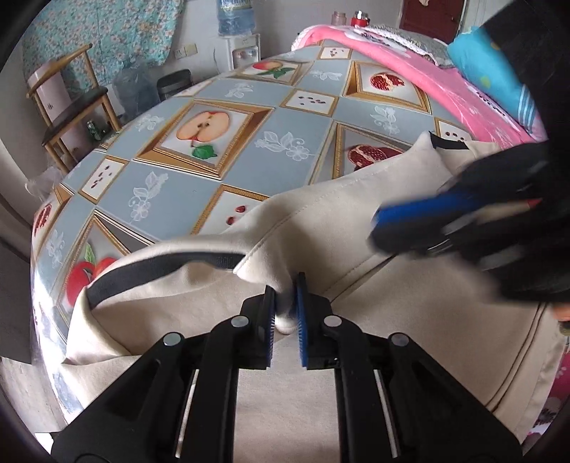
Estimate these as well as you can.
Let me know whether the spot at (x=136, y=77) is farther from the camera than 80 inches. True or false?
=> False
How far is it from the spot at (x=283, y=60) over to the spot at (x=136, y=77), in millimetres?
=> My estimate is 1233 millimetres.
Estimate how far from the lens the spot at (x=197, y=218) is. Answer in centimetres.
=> The spot at (x=197, y=218) sits about 16.3 centimetres away.
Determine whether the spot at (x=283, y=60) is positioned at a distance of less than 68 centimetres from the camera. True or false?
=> True
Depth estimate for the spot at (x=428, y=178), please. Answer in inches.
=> 6.2 inches from the camera.
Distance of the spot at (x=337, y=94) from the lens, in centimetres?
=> Somewhere near 27.4 centimetres.
